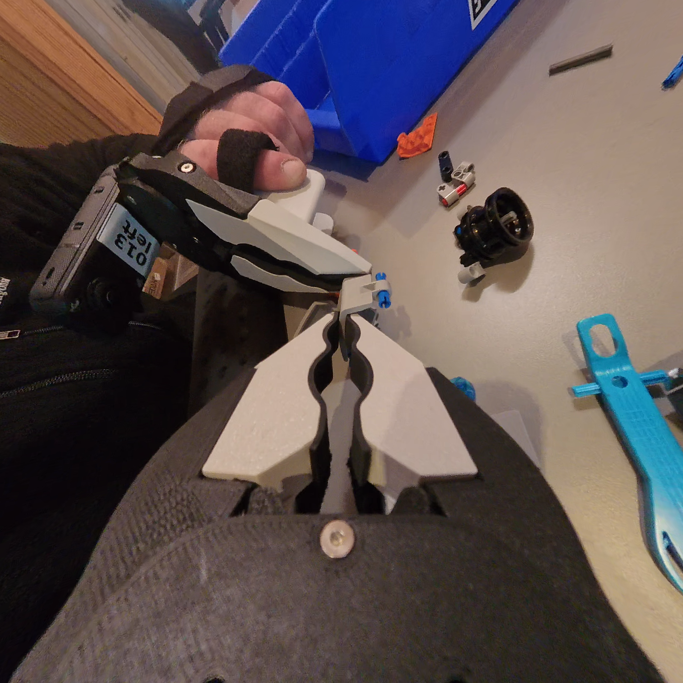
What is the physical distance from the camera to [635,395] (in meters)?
0.104

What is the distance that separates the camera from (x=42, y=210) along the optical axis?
262mm

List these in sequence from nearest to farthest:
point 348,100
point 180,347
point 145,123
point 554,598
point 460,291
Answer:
point 554,598, point 460,291, point 348,100, point 180,347, point 145,123

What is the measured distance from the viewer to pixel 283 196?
6.29 inches

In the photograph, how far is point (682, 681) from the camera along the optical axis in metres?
0.084

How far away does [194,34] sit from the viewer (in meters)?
1.578

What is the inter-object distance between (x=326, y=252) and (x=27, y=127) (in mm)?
686

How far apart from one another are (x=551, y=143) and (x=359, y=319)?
0.168 metres

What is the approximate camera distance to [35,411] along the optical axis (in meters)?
0.184

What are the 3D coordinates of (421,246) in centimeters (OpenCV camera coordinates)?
(5.4, -6.4, 19.4)

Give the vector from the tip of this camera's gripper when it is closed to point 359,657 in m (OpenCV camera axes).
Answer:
(0.002, 0.057, -0.115)

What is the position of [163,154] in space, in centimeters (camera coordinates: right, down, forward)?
(-10.0, -10.6, 16.2)

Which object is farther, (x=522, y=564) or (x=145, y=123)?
(x=145, y=123)

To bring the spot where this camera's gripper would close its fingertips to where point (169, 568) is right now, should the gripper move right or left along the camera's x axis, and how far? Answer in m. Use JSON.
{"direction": "left", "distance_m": 0.028}

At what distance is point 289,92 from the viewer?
7.22 inches

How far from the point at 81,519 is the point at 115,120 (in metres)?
0.627

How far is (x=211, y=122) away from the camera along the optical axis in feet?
0.535

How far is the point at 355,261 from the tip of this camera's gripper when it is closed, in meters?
0.028

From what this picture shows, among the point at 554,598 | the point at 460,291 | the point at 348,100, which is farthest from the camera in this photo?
the point at 348,100

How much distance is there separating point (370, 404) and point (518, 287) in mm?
119

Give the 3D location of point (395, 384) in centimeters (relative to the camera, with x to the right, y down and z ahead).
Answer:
(1.6, 1.3, 8.8)

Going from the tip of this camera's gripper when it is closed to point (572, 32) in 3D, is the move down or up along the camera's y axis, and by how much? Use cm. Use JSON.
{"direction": "up", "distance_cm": 19.4}

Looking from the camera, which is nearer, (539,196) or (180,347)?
(539,196)

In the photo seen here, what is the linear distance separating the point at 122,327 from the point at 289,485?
0.575 ft

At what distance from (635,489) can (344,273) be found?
143 mm

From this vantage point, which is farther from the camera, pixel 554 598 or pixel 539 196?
pixel 539 196

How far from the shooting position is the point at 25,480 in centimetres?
17.3
